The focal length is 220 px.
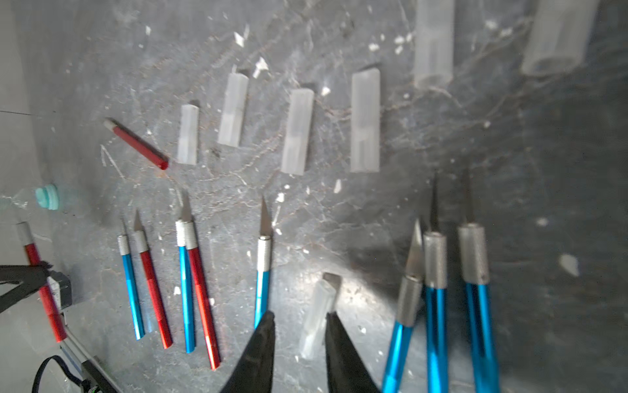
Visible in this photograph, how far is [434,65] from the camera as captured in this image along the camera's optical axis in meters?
0.086

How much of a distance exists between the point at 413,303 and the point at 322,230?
5.2 centimetres

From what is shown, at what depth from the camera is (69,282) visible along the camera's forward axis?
41.0 centimetres

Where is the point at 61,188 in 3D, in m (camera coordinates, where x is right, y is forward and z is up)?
(-0.412, 0.375, 0.013)

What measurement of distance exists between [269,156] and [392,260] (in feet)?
0.283

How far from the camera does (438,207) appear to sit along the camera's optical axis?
0.091m

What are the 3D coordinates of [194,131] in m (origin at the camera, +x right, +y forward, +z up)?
(-0.082, 0.168, 0.046)

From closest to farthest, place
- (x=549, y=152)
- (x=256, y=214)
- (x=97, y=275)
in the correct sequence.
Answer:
1. (x=549, y=152)
2. (x=256, y=214)
3. (x=97, y=275)

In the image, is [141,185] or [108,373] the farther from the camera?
[108,373]

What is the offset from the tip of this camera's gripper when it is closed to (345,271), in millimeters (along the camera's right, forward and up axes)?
(22, 21, 14)

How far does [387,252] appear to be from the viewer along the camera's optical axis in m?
0.104

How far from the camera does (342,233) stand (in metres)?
0.115

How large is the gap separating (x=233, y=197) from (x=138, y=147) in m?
0.126

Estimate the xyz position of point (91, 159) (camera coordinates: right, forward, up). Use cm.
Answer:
(-27.5, 28.6, 4.6)

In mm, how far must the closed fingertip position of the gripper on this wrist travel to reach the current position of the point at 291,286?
42

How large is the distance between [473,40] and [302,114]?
7.3 cm

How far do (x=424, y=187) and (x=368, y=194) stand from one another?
2.4cm

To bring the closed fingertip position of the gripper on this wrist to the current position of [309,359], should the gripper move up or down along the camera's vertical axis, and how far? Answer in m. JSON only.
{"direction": "down", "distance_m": 0.043}

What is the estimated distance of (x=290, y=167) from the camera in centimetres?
12.5

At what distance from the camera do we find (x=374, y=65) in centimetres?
9.7

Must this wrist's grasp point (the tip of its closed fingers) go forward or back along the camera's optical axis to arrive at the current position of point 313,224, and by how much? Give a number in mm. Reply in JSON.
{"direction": "forward", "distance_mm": 28}

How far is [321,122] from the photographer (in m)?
0.114

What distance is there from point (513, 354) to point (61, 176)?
1.854 feet

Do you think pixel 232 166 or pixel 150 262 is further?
pixel 150 262

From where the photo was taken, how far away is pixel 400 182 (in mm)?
97

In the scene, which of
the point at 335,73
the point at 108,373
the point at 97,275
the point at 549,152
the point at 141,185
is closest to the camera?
the point at 549,152
